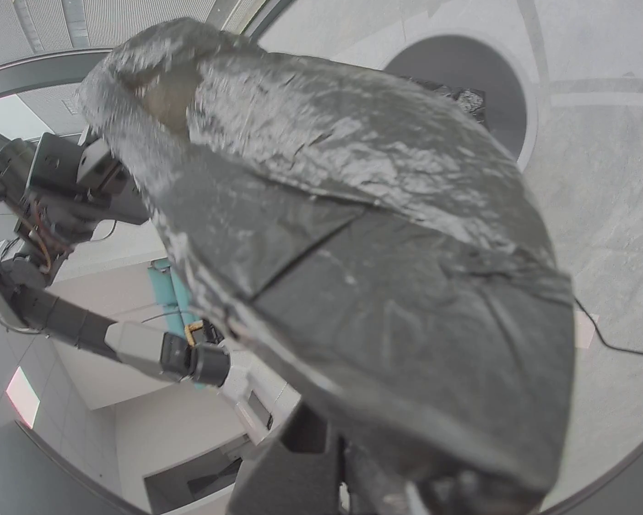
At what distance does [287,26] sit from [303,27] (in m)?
0.130

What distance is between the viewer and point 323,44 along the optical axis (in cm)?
59.0

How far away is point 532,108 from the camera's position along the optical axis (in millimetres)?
139

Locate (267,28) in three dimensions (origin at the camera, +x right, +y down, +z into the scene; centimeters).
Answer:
(-27.4, -104.0, 78.7)

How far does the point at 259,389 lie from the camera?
0.406 metres

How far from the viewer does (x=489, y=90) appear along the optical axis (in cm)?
24.7

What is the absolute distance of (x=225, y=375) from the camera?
1.452 ft

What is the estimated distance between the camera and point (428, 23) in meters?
0.346

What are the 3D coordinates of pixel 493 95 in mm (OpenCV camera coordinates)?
(258, -242, 252)

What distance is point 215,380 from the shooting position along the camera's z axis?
1.420 ft

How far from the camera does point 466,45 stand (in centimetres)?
17.0

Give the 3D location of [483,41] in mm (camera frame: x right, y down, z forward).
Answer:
(160, -213, 144)

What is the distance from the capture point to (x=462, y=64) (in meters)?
0.214
